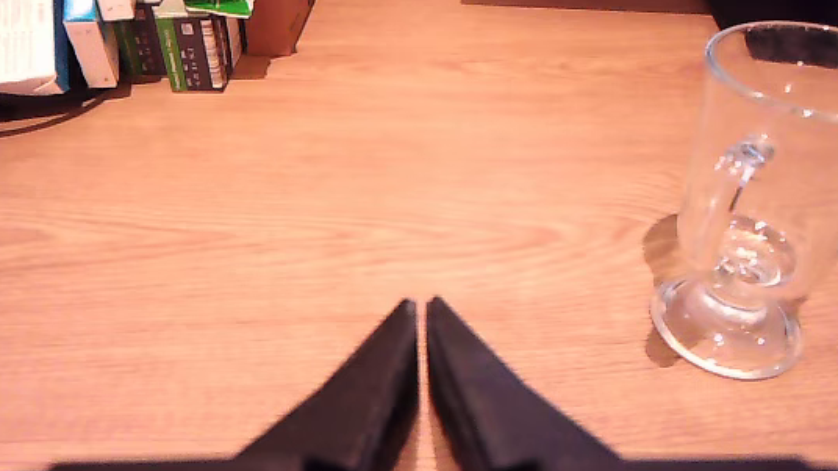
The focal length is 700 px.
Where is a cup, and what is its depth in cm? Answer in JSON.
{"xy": [790, 141], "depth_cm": 20.1}
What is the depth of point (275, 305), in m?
0.29
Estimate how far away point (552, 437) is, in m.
0.08
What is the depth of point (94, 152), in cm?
37.9
